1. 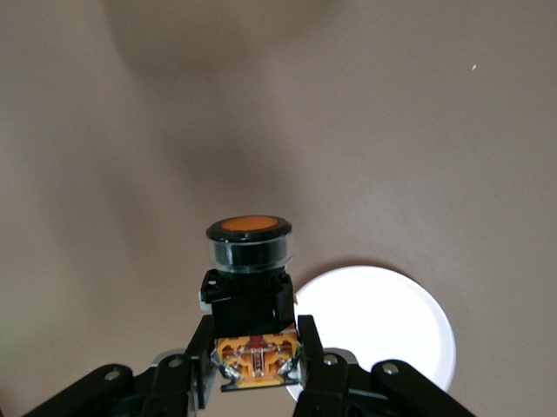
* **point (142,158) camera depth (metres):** 0.379
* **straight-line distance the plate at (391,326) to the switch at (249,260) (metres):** 0.292
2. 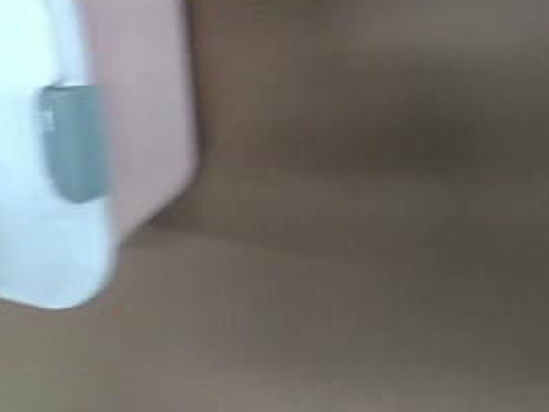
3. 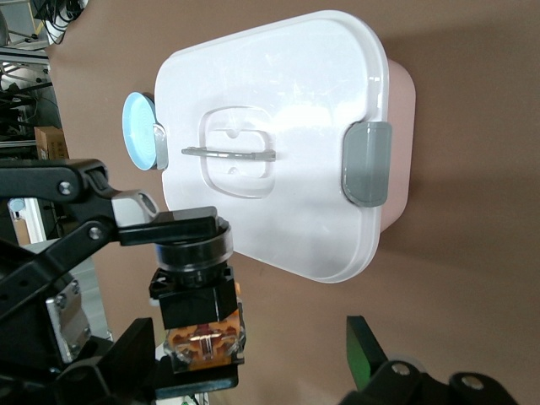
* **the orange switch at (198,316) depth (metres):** 0.134
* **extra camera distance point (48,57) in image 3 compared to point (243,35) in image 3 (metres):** 0.938
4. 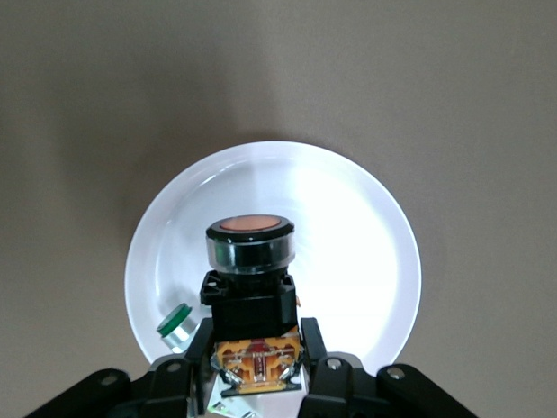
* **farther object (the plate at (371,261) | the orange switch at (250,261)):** plate
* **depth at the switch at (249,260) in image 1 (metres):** 0.123
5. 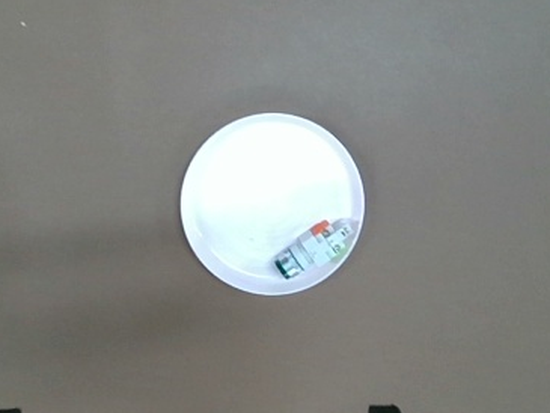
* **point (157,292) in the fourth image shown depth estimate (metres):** 0.227
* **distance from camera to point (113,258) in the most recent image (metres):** 0.608
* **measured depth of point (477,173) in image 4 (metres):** 0.229
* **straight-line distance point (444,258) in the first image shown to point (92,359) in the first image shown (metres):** 0.425
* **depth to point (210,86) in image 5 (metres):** 0.589
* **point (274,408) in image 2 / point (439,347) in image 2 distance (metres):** 0.168
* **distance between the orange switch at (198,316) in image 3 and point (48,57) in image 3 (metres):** 1.525
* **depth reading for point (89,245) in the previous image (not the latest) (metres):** 0.225
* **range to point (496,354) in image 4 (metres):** 0.253
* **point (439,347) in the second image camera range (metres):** 0.552
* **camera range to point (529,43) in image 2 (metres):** 0.441
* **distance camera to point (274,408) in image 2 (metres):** 0.655
